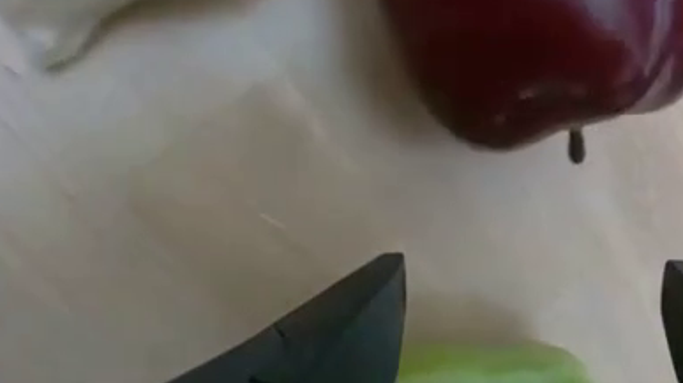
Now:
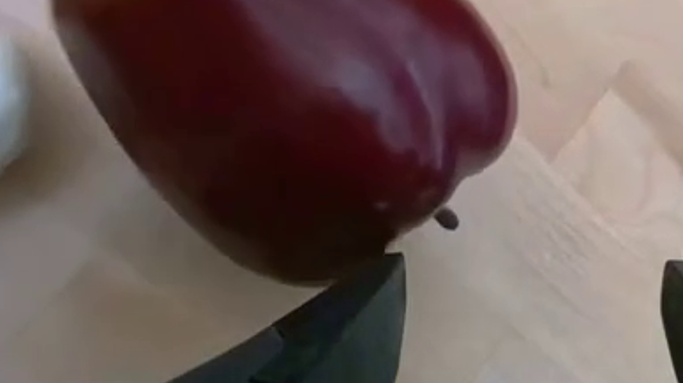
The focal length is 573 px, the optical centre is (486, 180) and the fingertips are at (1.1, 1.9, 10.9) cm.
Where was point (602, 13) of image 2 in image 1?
out of view
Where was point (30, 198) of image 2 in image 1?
[232, 11]
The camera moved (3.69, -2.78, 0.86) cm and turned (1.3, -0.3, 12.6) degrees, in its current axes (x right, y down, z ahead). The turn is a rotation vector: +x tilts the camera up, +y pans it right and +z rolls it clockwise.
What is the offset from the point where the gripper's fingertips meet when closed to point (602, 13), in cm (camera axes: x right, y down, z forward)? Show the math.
Same point in image 1: out of view, so can't triangulate
Depth by eye ≈ 19.1 cm
Right of the camera = (x - centre x) · depth / focal length = (602 - 486) · 19.1 / 573 = 3.9 cm
Down from the camera = (y - centre y) · depth / focal length = (13 - 180) · 19.1 / 573 = -5.6 cm
From the fingertips = (right, down, depth) - fingertips = (3.9, -5.6, 19.1) - (1.1, 1.9, 10.9) = (2.8, -7.5, 8.2) cm
Between the fingers? no
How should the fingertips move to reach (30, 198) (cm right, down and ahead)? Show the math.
Same point in image 1: (232, 11)
Lens distortion: small
Without the rotation = (232, 11) rotated by (-1.3, 0.3, -12.6) degrees = (208, 84)
Parallax in x = 208 - 30 = 178 px
Pixels from centre = 208 - 486 = -278 px
Depth = (focal length · move right - pixels from centre · move ahead) / parallax = (573 · 3.69 - (-278) · 0.86) / 178 = (2114.37 - (-239.08)) / 178 = 2353.45 / 178 = 13.2 cm
Right of the camera = (x - centre x) · depth / focal length = (30 - 486) · 13.2 / 573 = -10.5 cm
Down from the camera = (y - centre y) · depth / focal length = (198 - 180) · 13.2 / 573 = 0.4 cm
From the fingertips = (right, down, depth) - fingertips = (-10.5, 0.4, 13.2) - (1.1, 1.9, 10.9) = (-11.6, -1.5, 2.3) cm
Between the fingers? no
